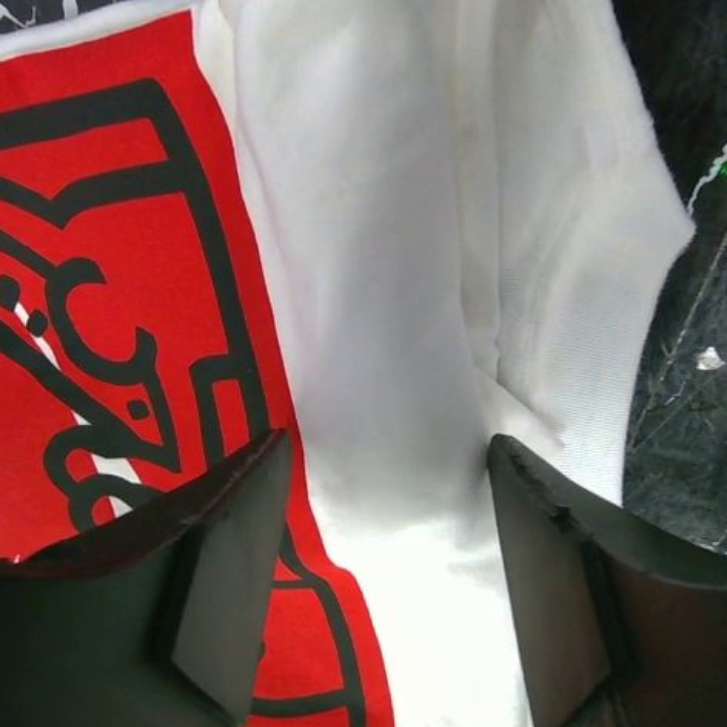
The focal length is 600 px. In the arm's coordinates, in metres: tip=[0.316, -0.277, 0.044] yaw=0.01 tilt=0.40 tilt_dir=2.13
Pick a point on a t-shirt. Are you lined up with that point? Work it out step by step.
T-shirt: pixel (382, 230)
Going straight down, the gripper lands at: (397, 430)
Error right in the image ≈ -0.004 m
Error up in the image ≈ 0.051 m
Image right, in the arm's axes = (cos(yaw), sin(yaw)) = (cos(0.01), sin(0.01)) = (1.000, 0.010)
Image up, in the arm's axes = (-sin(yaw), cos(yaw)) = (-0.010, 1.000)
Move = error right × image right + error up × image up = -0.004 × (1.000, 0.010) + 0.051 × (-0.010, 1.000) = (-0.005, 0.051) m
Goal = tip + move = (0.316, -0.277) + (-0.005, 0.051) = (0.311, -0.226) m
Distance to move = √((-0.005)² + 0.051²) = 0.051 m
Lined up (within 0.02 m)? 0.051 ≥ 0.02, so no
